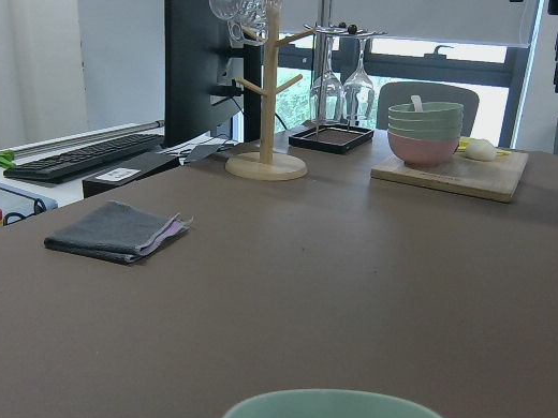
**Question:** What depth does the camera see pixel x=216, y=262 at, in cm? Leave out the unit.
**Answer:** 55.9

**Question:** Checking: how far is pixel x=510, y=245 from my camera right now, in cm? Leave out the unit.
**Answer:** 63.1

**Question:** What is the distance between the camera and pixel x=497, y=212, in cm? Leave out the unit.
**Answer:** 74.5

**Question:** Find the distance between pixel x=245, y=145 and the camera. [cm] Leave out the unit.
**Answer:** 106.7

